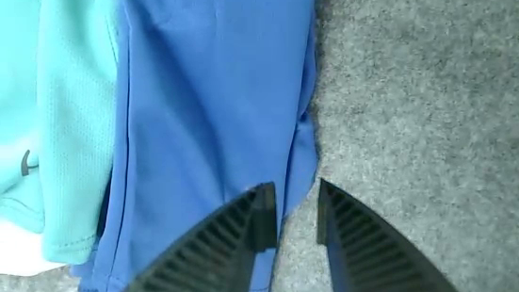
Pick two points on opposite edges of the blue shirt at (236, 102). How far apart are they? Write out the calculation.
Real span ~ 8.9 cm
Edge pixels: (118, 98), (307, 105)
Span in pixels = sqrt((307 - 118)**2 + (105 - 98)**2) = 189 px
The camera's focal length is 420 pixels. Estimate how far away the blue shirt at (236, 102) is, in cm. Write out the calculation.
Distance = focal length * real span / span in pixels = 420 * 8.9 / 189 = 19.8 cm
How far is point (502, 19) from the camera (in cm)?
22.7
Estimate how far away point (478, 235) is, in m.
0.25
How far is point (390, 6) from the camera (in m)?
0.23
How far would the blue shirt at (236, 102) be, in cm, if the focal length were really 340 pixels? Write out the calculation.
Distance = focal length * real span / span in pixels = 340 * 8.9 / 189 = 16.0 cm
